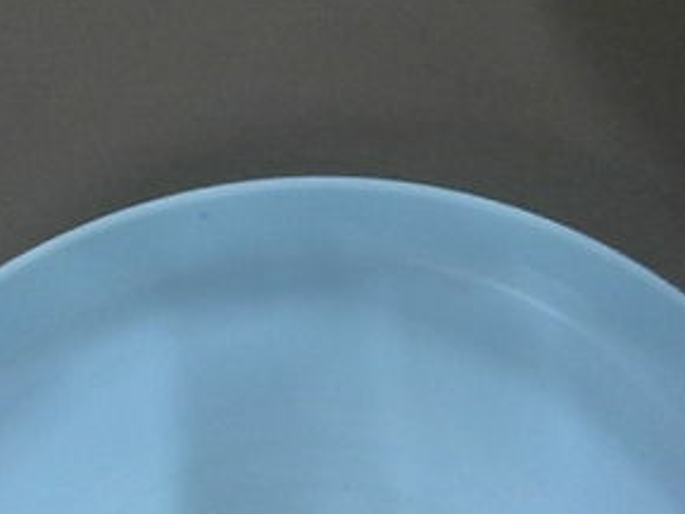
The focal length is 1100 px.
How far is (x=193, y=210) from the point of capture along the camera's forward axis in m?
0.164

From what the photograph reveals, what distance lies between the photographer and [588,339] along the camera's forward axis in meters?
0.181

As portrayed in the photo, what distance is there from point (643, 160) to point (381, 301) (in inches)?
2.09

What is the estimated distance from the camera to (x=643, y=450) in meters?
0.185

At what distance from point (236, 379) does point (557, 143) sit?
68mm

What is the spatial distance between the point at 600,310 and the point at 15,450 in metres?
0.096

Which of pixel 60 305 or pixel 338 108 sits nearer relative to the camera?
pixel 60 305

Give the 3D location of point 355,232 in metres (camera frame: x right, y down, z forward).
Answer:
(0.002, -0.004, 0.173)

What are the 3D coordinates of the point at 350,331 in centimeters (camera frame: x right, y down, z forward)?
(0.1, 1.2, 18.4)

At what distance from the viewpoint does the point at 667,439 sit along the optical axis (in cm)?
18.4

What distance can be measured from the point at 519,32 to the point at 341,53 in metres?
0.031

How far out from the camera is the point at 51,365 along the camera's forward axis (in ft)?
0.574

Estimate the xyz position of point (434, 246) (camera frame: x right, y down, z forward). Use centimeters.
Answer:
(1.4, -0.2, 17.5)

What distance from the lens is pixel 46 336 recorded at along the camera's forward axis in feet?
0.564

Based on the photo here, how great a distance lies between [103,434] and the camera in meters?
0.178

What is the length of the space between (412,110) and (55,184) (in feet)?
0.203

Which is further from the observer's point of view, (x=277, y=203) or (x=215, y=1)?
(x=215, y=1)

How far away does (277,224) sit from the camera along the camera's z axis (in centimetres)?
17.0

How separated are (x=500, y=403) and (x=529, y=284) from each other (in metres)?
0.022

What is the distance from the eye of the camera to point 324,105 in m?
0.189
